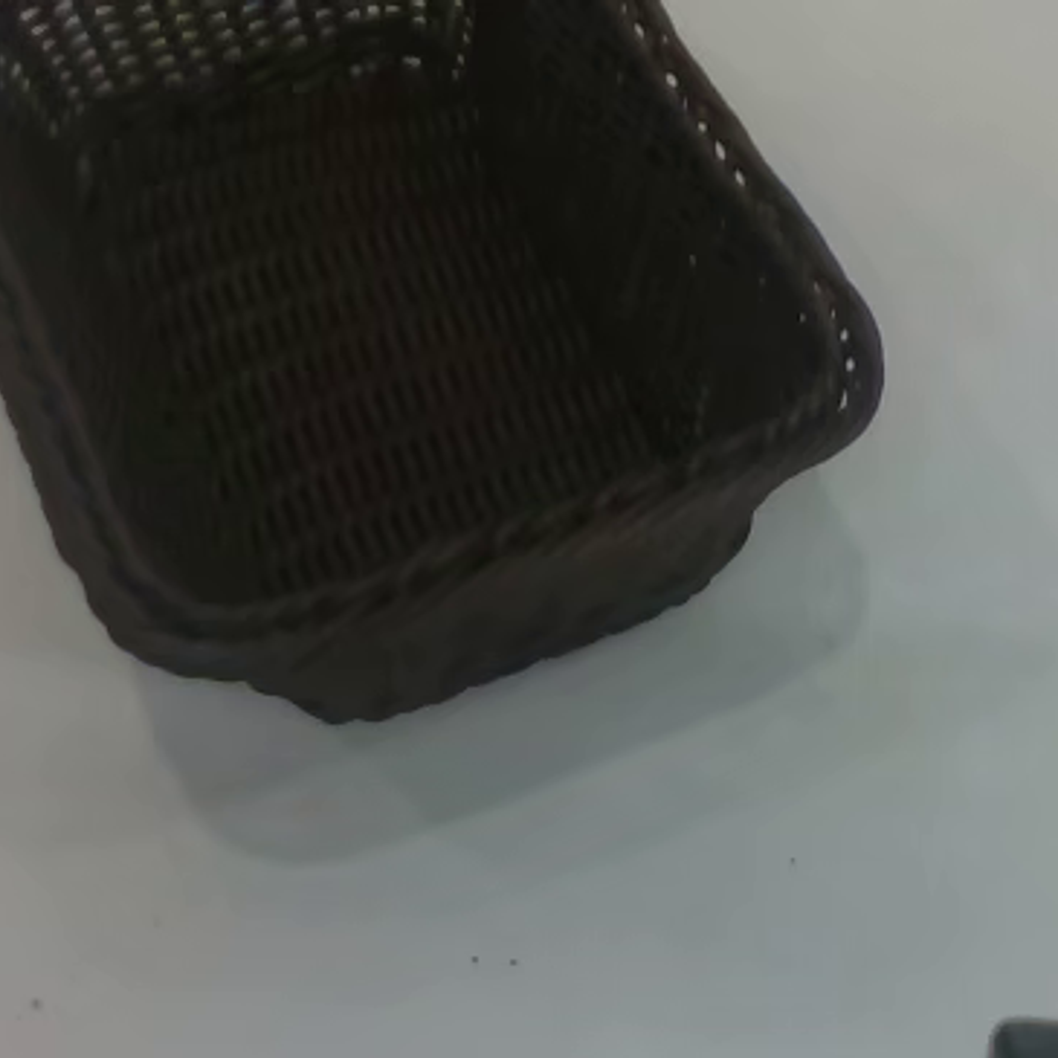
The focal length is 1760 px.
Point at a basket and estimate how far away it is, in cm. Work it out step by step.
Pixel: (366, 656)
Opposite edges: (7, 409), (735, 115)
Span in the image = √((735 - 7)² + (409 - 115)²) = 785 px
Physical span ≈ 19.5 cm
Depth = focal length · physical span / span in the image = 1760 · 19.5 / 785 = 43.7 cm
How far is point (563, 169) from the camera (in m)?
0.531
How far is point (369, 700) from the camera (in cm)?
46.5
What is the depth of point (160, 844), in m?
0.463
